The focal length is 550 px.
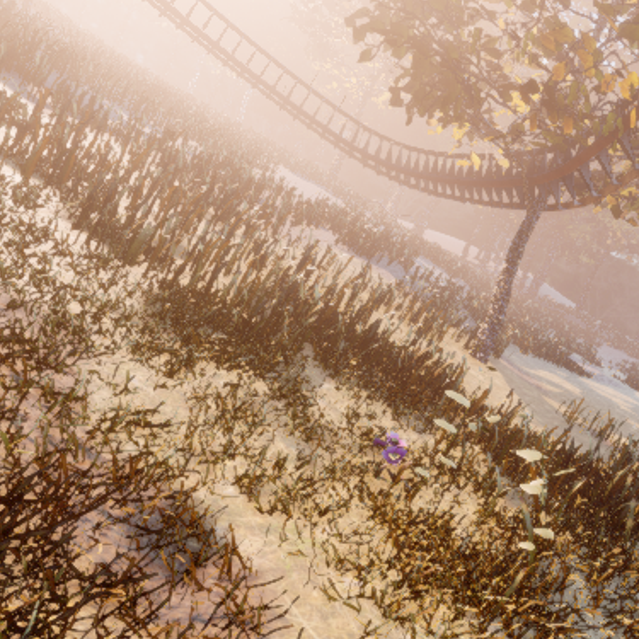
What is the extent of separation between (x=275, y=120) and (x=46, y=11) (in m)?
33.2

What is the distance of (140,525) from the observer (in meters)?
5.17

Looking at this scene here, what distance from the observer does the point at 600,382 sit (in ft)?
100

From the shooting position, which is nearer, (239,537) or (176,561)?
(176,561)

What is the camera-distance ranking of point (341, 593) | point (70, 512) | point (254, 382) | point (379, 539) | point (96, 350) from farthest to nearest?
point (254, 382)
point (96, 350)
point (379, 539)
point (341, 593)
point (70, 512)

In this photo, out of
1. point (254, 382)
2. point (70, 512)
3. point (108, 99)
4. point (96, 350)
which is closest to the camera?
point (70, 512)

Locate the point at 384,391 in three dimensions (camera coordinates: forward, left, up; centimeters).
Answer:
(1228, -152, -167)

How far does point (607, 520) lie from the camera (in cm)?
1041

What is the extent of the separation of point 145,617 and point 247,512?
2218 mm

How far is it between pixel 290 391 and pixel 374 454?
1.88 m

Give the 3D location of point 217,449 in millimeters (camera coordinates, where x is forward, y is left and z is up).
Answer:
(7244, 1294, -1718)

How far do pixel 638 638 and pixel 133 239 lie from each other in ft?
34.5

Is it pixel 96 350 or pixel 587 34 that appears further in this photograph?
pixel 587 34

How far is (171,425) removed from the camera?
686 centimetres

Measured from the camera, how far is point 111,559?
16.3ft

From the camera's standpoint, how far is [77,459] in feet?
17.7

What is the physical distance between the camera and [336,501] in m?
7.55

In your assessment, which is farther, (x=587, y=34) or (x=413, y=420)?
(x=587, y=34)

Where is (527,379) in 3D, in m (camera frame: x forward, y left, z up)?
(22.51, -9.04, -2.62)

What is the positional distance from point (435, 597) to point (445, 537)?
266cm

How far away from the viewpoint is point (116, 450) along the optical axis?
559 centimetres

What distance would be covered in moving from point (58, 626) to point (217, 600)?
4.35 feet

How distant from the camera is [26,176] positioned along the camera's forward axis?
11.7 meters
